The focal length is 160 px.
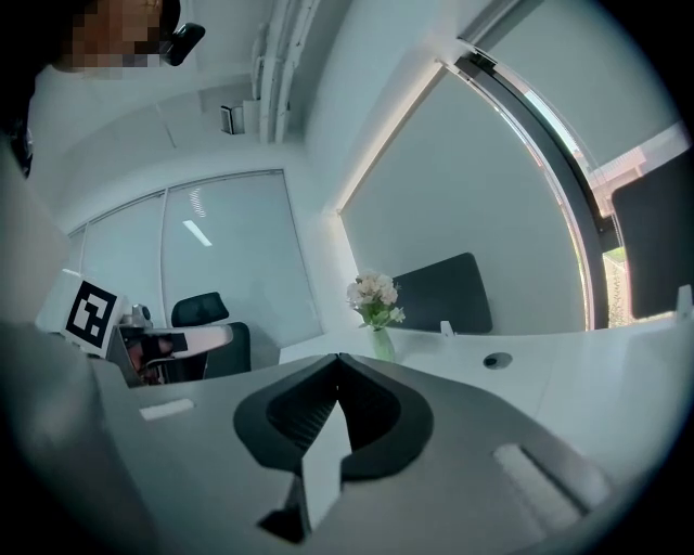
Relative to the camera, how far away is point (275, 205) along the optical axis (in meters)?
1.323

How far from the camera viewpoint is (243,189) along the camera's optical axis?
1241 mm

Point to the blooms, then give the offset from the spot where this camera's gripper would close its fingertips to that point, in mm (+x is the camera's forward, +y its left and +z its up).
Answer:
(373, 292), offset (260, -70, 13)

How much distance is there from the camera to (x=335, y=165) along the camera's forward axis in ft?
3.290

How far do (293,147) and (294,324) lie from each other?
1819mm

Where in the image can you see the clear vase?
(383, 343)

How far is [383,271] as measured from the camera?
1.027m

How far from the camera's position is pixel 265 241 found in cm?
122.3

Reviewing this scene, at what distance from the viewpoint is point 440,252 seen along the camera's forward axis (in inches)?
24.76

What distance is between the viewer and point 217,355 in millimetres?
694

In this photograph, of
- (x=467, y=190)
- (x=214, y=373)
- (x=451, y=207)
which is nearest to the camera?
(x=467, y=190)

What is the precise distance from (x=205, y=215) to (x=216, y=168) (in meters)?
0.539

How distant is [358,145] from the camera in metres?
0.775

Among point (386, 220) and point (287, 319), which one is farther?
point (287, 319)

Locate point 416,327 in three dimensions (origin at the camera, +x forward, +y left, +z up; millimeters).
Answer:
(629, -295, -221)

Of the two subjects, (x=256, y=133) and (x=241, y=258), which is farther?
(x=256, y=133)

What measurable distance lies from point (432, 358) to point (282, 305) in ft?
3.437

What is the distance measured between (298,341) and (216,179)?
1615 millimetres

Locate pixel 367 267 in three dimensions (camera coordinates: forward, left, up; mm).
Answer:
(1197, -158, 54)
